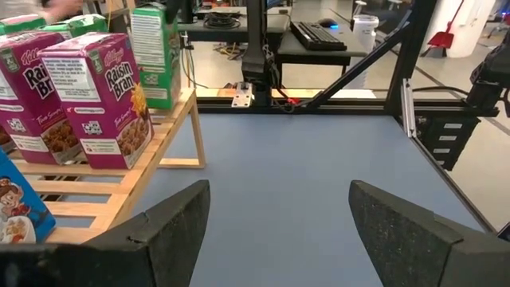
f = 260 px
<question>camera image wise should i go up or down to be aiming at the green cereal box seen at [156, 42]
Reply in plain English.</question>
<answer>The gripper, to aim squarely at the green cereal box seen at [156, 42], must move in the image up.</answer>
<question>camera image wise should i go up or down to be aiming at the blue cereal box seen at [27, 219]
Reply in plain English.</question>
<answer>The gripper, to aim squarely at the blue cereal box seen at [27, 219], must move in the image down.</answer>
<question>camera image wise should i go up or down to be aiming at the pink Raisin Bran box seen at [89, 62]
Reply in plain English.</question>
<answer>The gripper, to aim squarely at the pink Raisin Bran box seen at [89, 62], must move in the image up.</answer>
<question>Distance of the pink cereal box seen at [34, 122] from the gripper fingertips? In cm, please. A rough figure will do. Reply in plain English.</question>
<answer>Distance from the claw tips to the pink cereal box seen at [34, 122] is estimated at 26 centimeters.</answer>
